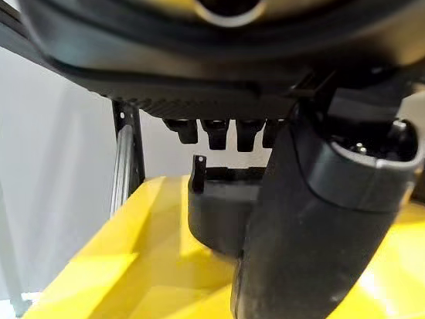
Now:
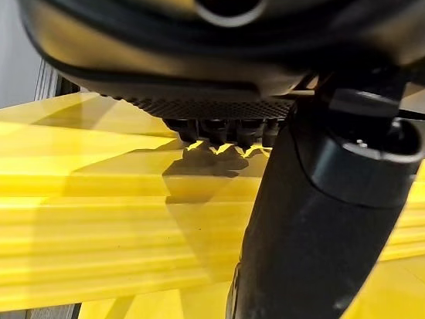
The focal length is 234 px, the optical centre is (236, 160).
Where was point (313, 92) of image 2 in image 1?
on the gripper
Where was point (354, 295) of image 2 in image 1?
on the gripper
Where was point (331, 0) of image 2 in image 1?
on the gripper
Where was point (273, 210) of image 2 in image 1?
on the gripper
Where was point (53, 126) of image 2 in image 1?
[163, 252]
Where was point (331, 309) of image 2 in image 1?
on the gripper
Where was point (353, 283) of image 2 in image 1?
on the gripper
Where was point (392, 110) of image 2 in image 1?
on the gripper
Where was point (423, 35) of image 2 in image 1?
on the gripper
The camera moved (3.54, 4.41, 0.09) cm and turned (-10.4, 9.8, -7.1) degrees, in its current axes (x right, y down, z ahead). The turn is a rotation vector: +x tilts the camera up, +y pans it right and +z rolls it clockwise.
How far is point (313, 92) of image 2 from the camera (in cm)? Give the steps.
Same point in image 1: it moves with the camera, so can't triangulate
Estimated depth ≈ 6.2 cm
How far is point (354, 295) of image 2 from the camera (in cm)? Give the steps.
Same point in image 1: it moves with the camera, so can't triangulate
Estimated depth ≈ 7.1 cm
